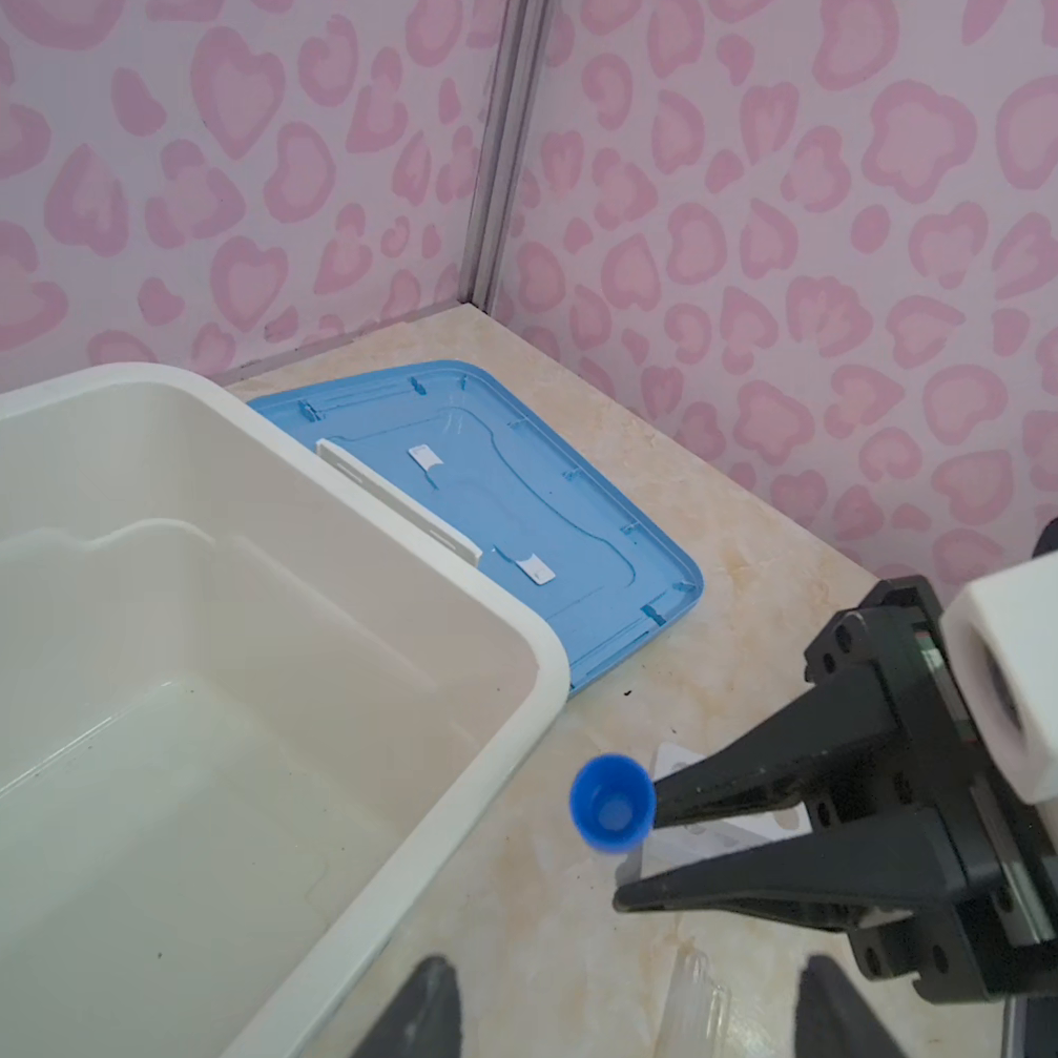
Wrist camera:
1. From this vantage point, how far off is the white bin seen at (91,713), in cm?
That's 35.7 cm.
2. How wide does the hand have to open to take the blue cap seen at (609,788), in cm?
2.0 cm wide.
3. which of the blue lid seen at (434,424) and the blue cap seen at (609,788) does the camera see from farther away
The blue lid, by depth.
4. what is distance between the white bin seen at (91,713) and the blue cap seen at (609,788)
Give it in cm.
Estimated: 32.9 cm.
